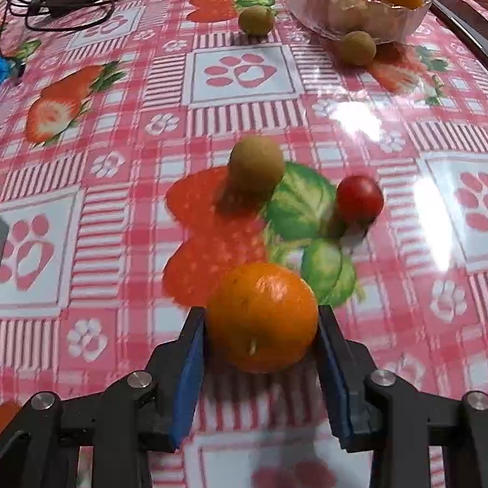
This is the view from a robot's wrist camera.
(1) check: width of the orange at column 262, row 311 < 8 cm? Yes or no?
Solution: Yes.
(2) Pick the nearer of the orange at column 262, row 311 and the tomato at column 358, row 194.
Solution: The orange.
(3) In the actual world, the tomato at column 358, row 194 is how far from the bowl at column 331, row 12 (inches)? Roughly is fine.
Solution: 6 in.
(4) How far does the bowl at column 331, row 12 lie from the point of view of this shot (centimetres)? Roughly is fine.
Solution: 19 cm.
